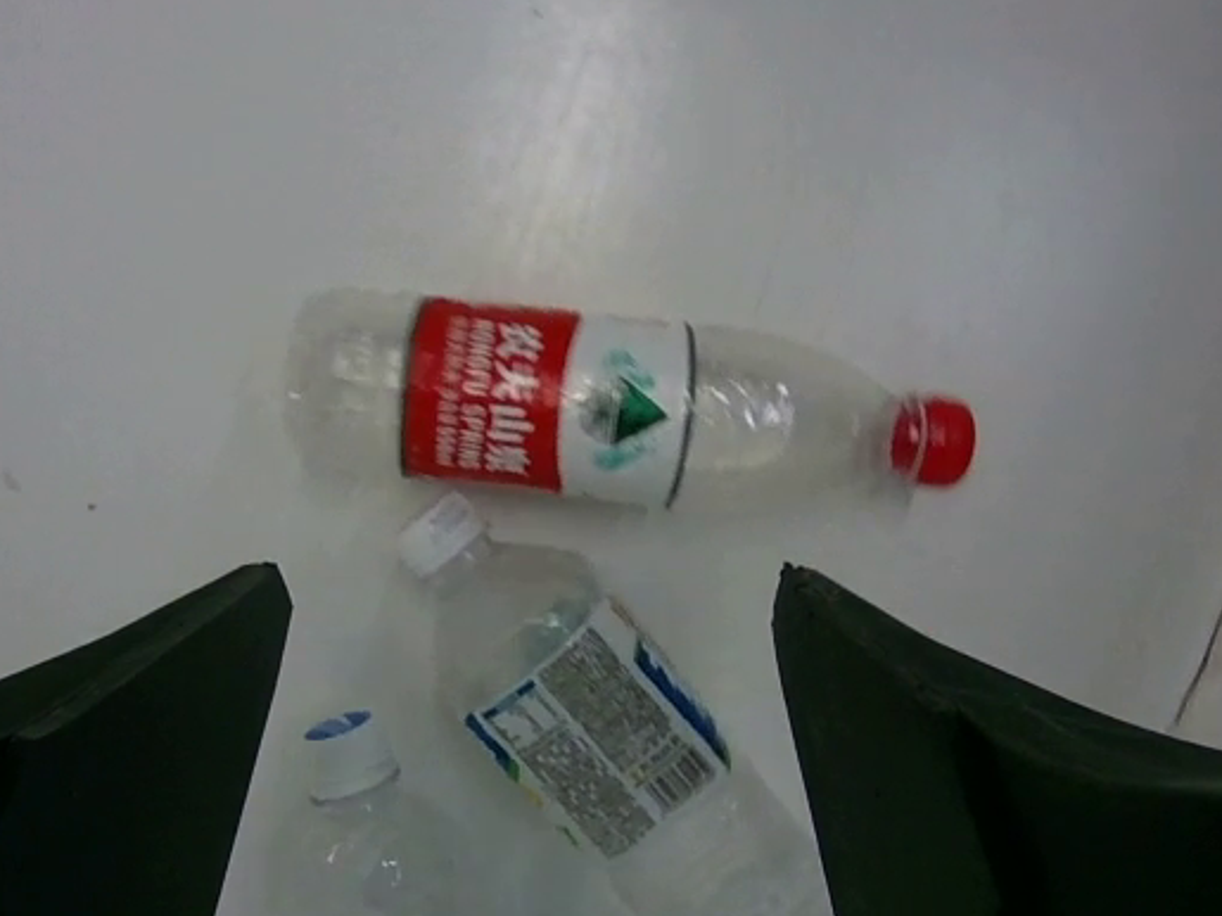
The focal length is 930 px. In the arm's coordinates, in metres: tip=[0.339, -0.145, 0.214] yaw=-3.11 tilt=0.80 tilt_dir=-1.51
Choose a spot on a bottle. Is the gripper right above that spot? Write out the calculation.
Bottle: at (565, 694)
Going straight down, the gripper lands at: (554, 499)
Gap right in the picture ≈ 0.004 m
Gap up in the picture ≈ -0.061 m
Picture right, in the arm's axes = (cos(yaw), sin(yaw)) = (cos(-3.11), sin(-3.11)) = (-1.000, -0.032)
Picture up, in the arm's axes = (-sin(yaw), cos(yaw)) = (0.032, -1.000)
Move = gap right × picture right + gap up × picture up = 0.004 × (-1.000, -0.032) + (-0.061) × (0.032, -1.000) = (-0.006, 0.061) m
New position = tip + move = (0.339, -0.145) + (-0.006, 0.061) = (0.333, -0.084) m
Length of the move = √((-0.006)² + 0.061²) = 0.061 m
Lined up (within 0.02 m)? 0.061 ≥ 0.02, so no
